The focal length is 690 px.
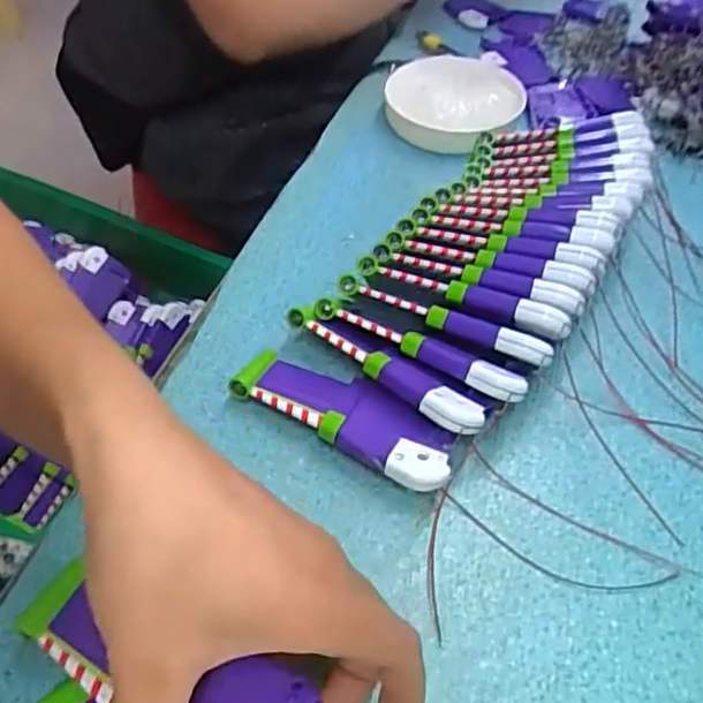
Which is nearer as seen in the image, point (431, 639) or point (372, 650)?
point (372, 650)

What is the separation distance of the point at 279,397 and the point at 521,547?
5.45 inches

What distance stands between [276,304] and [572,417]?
0.183 meters

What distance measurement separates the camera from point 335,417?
0.344 m

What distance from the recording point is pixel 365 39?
757mm

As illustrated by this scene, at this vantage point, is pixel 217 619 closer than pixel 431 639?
Yes

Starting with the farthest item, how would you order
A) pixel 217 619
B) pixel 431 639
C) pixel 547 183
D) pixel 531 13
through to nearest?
pixel 531 13 > pixel 547 183 > pixel 431 639 > pixel 217 619

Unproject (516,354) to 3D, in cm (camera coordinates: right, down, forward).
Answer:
(8.4, 0.1, 35.2)

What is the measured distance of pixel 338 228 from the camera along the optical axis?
0.470 meters

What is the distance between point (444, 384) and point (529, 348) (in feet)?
0.153

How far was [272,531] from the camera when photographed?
22.4cm

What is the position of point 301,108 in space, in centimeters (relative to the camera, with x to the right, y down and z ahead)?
(-5.9, -28.6, 81.7)

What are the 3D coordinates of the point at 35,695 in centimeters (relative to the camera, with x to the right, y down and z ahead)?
(-12.5, 13.6, 27.4)

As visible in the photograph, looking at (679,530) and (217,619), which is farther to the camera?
(679,530)

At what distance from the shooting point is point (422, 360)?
0.360 meters

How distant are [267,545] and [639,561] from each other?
0.630 ft

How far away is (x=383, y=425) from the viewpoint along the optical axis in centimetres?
34.1

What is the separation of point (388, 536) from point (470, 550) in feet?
0.125

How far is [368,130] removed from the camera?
0.556 m

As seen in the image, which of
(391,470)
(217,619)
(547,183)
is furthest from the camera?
(547,183)

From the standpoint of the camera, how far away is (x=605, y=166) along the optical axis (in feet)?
1.494

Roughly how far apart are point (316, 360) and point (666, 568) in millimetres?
204

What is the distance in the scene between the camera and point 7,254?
0.283m
